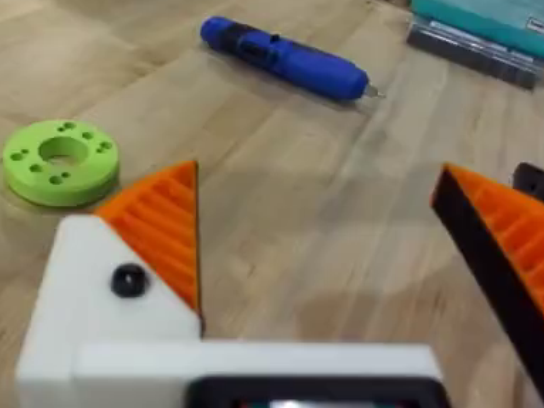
the lime-green disc, width
Tell me briefly. In reality, the lime-green disc is 83 mm wide.
